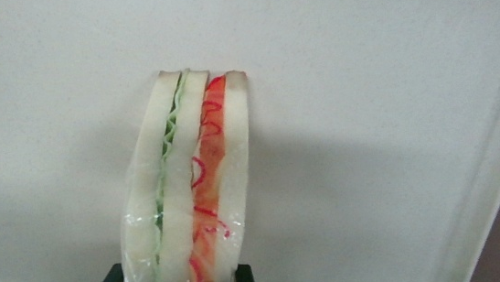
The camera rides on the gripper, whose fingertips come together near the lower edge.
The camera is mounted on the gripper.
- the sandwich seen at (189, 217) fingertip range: 4.3 cm
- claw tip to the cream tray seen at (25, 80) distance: 13.2 cm
